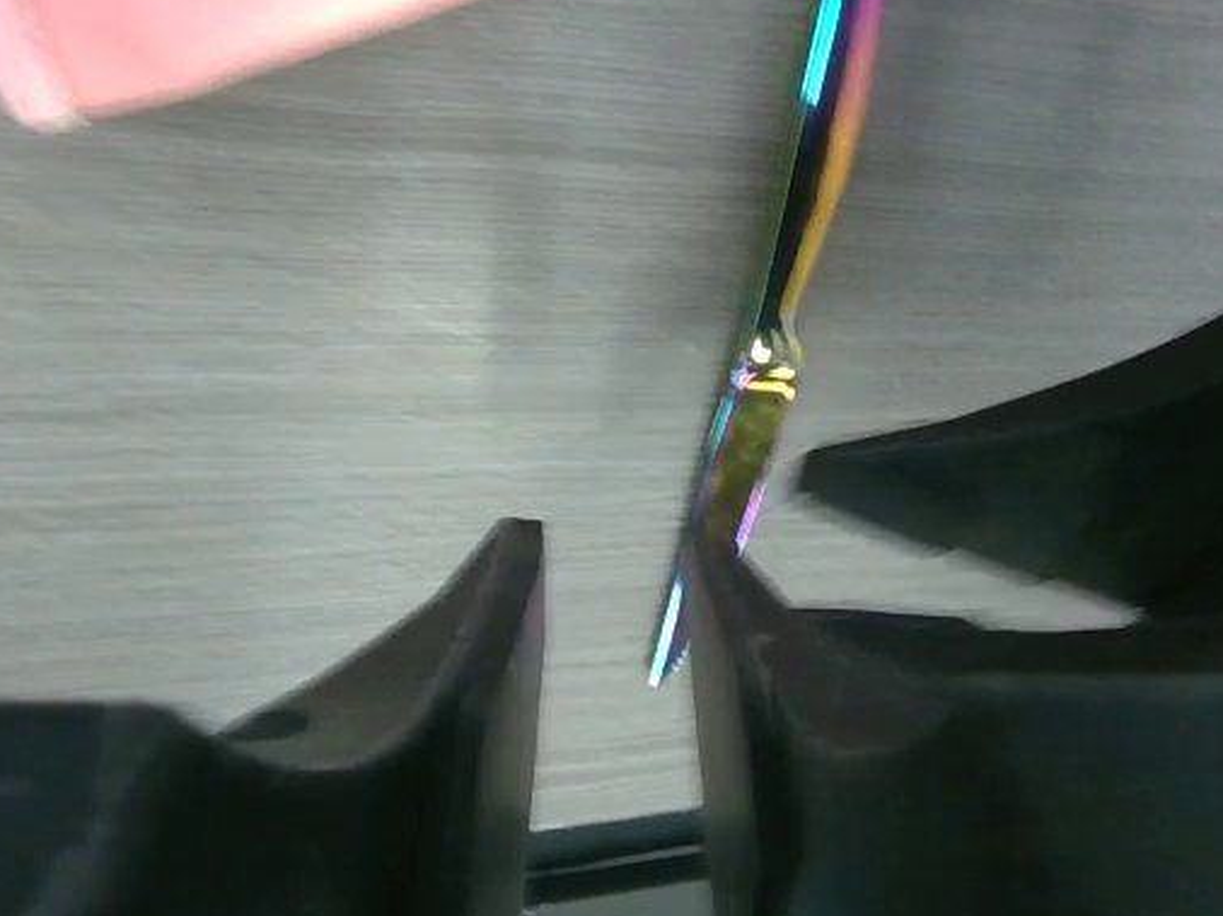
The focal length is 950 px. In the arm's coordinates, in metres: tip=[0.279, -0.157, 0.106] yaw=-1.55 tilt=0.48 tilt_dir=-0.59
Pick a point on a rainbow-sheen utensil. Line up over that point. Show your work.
Rainbow-sheen utensil: pixel (839, 64)
Spot straight below the gripper: (504, 329)
Offset right in the picture ≈ 0.081 m
Offset up in the picture ≈ 0.058 m
Picture right, in the arm's axes = (cos(yaw), sin(yaw)) = (cos(-1.55), sin(-1.55)) = (0.021, -1.000)
Picture up, in the arm's axes = (-sin(yaw), cos(yaw)) = (1.000, 0.021)
Move = offset right · picture right + offset up · picture up = 0.081 · (0.021, -1.000) + 0.058 · (1.000, 0.021) = (0.060, -0.080) m
New position = tip + move = (0.279, -0.157) + (0.060, -0.080) = (0.339, -0.237) m
Distance to move = √(0.060² + (-0.080)²) = 0.100 m
Lined up before the move (within 0.02 m)? 0.100 ≥ 0.02, so no
